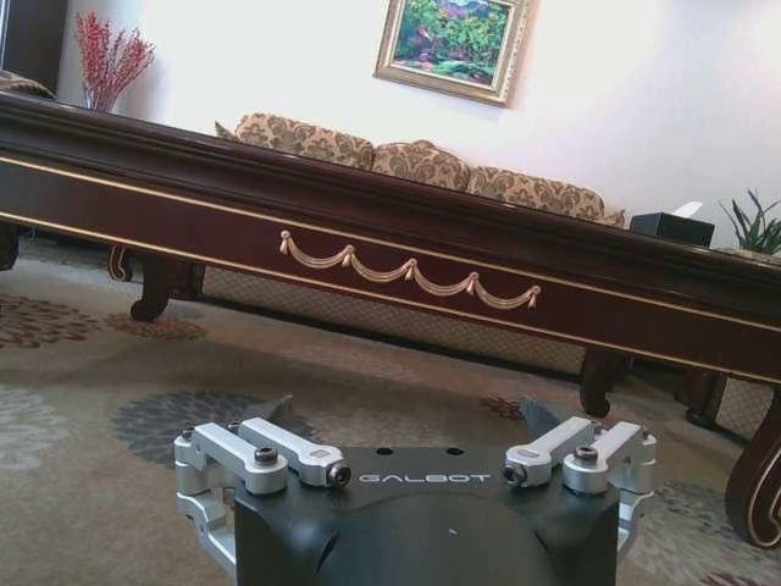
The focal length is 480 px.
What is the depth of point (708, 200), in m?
2.804
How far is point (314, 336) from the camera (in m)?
1.837
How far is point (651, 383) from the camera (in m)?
2.468
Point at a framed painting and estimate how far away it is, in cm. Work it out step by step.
Position in the image: (457, 48)
Edge pixels: (385, 26), (518, 53)
Apparent size = √((518 − 385)² + (53 − 26)²) = 136 px
Real size ≈ 78.4 cm
Distance = focal length × real size ÷ apparent size = 480 × 78.4 ÷ 136 = 276.7 cm
